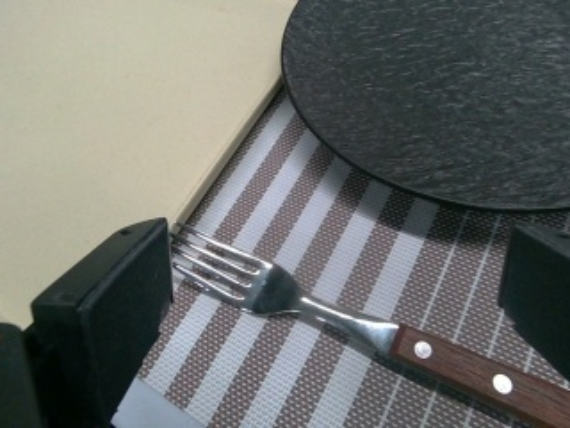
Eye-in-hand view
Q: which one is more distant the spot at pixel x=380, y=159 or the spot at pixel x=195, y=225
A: The spot at pixel x=195, y=225.
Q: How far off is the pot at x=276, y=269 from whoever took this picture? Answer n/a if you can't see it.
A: n/a
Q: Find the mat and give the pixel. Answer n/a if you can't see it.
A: x=350, y=241
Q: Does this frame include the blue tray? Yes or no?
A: No.
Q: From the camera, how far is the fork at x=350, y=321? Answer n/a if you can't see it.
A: 6.2 inches.
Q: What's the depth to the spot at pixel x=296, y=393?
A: 6.0 inches.
